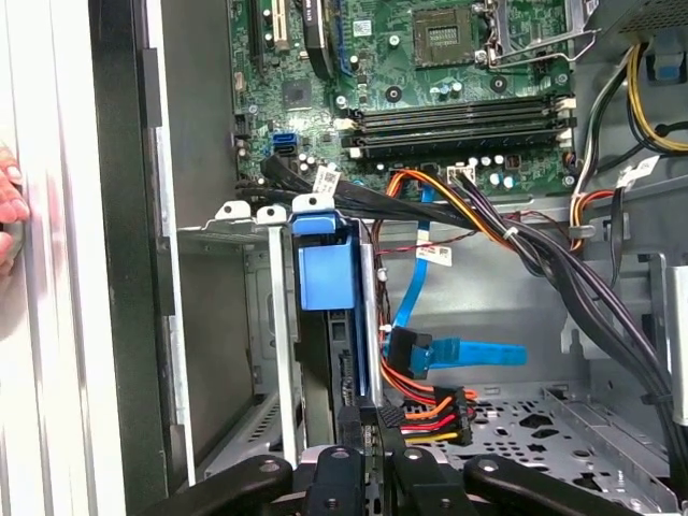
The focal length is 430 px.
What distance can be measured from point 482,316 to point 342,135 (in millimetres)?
171

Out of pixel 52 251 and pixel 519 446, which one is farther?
pixel 52 251

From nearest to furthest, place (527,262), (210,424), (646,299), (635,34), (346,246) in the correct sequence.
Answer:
(346,246) < (210,424) < (527,262) < (635,34) < (646,299)

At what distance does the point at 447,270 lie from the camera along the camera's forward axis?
328 millimetres

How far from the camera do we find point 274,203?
0.901ft

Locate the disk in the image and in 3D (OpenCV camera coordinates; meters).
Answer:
(327, 324), at (-0.006, 0.026, 0.181)

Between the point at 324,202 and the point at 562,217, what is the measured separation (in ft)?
0.696

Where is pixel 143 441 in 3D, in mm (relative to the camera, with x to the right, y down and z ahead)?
(-78, 70, 167)

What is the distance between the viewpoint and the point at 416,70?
0.309 metres

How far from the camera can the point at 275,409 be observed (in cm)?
27.8

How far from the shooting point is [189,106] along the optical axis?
231 millimetres

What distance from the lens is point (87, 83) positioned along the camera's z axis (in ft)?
1.162

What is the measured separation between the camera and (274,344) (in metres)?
0.336

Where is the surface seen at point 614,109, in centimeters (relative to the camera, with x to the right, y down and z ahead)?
(19.6, -11.0, 30.3)

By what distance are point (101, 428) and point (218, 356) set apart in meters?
0.183

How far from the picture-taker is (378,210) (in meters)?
0.251

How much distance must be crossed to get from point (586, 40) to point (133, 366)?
12.90 inches

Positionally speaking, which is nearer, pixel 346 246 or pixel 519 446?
pixel 346 246
